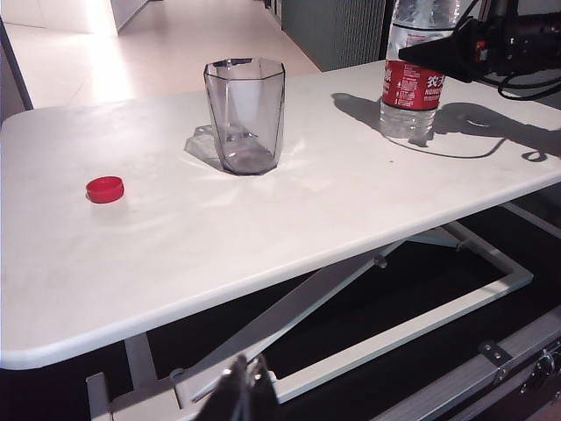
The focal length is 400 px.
### From this vantage point, how far off is the spot at pixel 393,77 in cm? Reply in plain English.
Depth: 47.5 centimetres.

### Camera-to-spot at pixel 299,111 range in cm? Reply in plain English.
The spot at pixel 299,111 sits about 58.8 centimetres away.

### Compare the depth of the spot at pixel 337,398 and the spot at pixel 279,57; which is closer to the camera? Reply in plain English.
That would be the spot at pixel 337,398.

